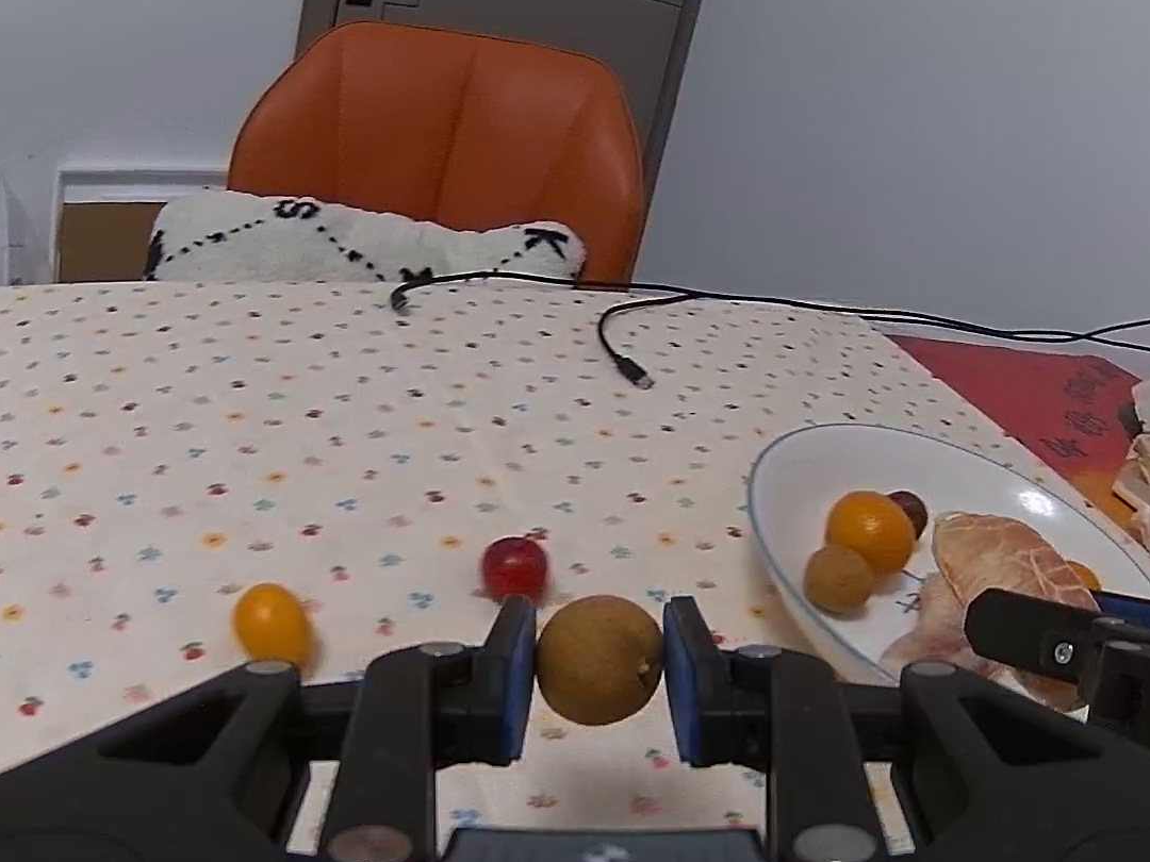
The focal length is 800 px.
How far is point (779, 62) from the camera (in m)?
1.462
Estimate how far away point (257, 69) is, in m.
1.403
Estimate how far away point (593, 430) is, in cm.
40.0
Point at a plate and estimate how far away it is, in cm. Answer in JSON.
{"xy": [809, 468], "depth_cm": 34.8}
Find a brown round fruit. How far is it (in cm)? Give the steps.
Position in the image: (602, 646)
Edge pixels: (599, 596), (599, 725)
Size in pixels = 725 − 596 = 129 px
Actual size ≈ 2.4 cm
Depth = focal length × actual size / size in pixels = 800 × 2.4 / 129 = 14.9 cm
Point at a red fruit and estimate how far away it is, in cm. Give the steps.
Position in the image: (513, 564)
Edge pixels: (480, 567), (547, 570)
Size in pixels = √((547 − 480)² + (570 − 567)²) = 67 px
Actual size ≈ 2.3 cm
Depth = focal length × actual size / size in pixels = 800 × 2.3 / 67 = 27.5 cm
